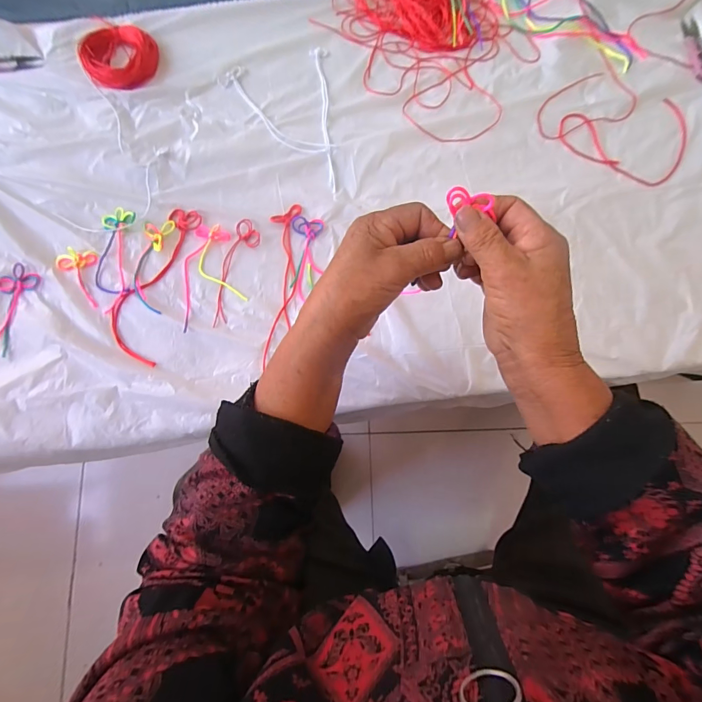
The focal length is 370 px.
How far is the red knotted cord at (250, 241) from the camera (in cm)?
43.1
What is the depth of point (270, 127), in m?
0.462
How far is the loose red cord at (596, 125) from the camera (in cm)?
48.3
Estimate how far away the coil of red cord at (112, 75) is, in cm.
46.8
